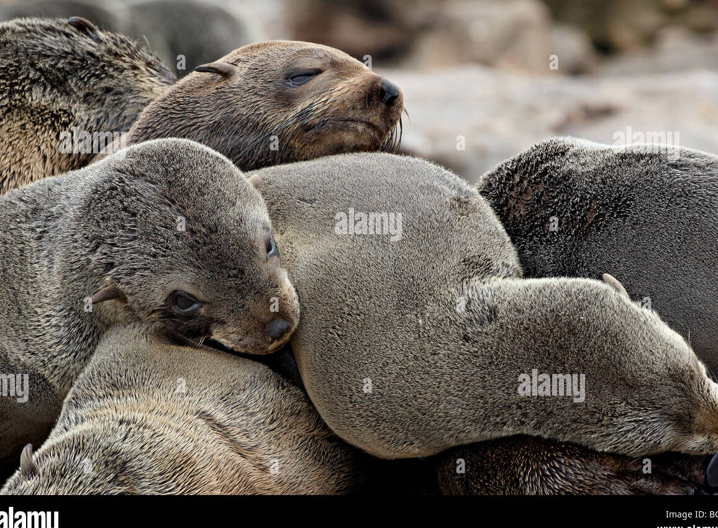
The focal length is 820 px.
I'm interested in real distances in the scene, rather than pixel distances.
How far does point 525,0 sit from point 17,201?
17015 mm

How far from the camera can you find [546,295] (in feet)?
10.8

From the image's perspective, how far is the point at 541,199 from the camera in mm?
4185

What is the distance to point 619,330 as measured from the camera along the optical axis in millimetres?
3147

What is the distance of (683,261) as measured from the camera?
3735 millimetres

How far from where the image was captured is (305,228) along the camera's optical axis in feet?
12.6

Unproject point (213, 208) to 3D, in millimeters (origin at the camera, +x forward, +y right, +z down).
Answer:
(3544, -628, -240)

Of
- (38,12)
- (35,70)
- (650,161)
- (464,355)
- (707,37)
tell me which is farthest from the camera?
(707,37)

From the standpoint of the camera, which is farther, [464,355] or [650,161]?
[650,161]

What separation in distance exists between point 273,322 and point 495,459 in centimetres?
108

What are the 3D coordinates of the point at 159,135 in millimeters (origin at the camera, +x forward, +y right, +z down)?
(4602, -1119, -723)

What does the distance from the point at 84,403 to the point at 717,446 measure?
2543 millimetres

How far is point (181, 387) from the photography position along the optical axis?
11.4ft

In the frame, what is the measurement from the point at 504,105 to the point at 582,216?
6961mm

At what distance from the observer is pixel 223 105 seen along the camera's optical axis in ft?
15.1

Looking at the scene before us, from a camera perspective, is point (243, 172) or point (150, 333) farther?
point (243, 172)

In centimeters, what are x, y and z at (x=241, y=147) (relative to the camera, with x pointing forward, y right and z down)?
(454, -65, -65)

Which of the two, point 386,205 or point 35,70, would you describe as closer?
point 386,205

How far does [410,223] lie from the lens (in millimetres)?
3712

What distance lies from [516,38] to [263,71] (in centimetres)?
1471

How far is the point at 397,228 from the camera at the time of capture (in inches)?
145

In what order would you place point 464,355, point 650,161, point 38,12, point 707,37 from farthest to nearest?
point 707,37 → point 38,12 → point 650,161 → point 464,355

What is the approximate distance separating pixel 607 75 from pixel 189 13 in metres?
12.3
